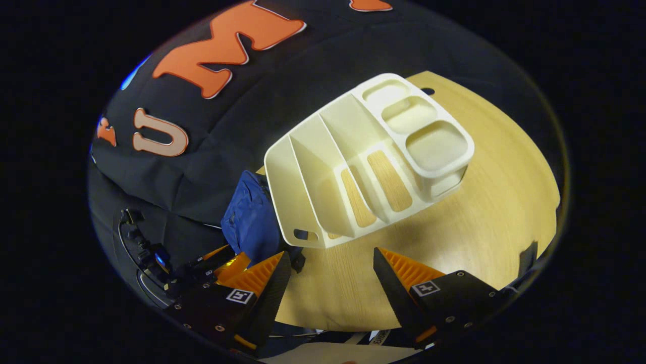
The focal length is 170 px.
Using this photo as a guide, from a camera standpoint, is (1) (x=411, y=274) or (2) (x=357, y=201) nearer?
(1) (x=411, y=274)

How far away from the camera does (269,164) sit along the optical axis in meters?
0.360

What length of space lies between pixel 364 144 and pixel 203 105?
1.633ft

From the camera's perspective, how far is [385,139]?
15.25 inches

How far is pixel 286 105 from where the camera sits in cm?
46.4

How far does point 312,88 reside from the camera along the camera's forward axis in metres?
0.423

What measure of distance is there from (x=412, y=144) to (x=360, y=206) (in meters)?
0.224

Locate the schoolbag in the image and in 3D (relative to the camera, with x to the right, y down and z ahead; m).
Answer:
(250, 222), at (-0.211, 0.118, 0.427)

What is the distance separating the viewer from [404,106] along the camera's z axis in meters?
0.224

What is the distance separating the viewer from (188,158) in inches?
19.69

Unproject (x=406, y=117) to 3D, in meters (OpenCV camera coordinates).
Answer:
(0.135, -0.129, 0.219)

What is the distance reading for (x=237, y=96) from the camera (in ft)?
1.184

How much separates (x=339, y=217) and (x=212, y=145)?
0.545 metres

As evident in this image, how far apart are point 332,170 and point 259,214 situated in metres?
0.250

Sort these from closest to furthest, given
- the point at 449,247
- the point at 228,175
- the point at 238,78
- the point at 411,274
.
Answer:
the point at 411,274
the point at 449,247
the point at 238,78
the point at 228,175

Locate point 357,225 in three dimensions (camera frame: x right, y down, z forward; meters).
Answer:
(0.081, 0.106, 0.374)

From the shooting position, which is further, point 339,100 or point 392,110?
point 339,100

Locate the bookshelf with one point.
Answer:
(368,161)

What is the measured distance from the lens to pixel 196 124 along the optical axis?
1.240ft
